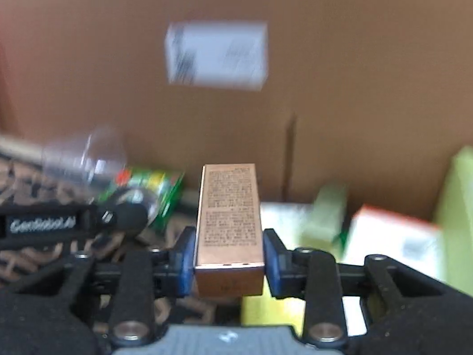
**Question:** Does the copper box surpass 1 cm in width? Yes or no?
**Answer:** yes

